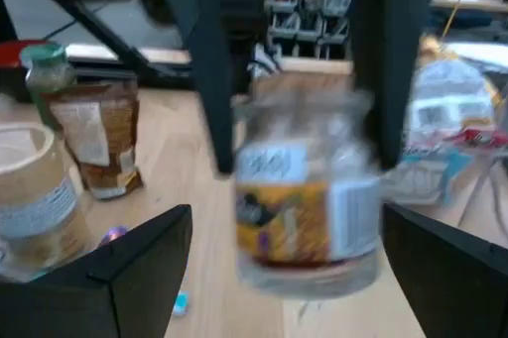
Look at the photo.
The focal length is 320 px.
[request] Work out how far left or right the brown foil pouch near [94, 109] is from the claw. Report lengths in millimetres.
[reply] 149 millimetres left.
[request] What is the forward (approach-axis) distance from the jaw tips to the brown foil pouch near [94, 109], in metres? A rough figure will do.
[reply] Approx. 0.18 metres.
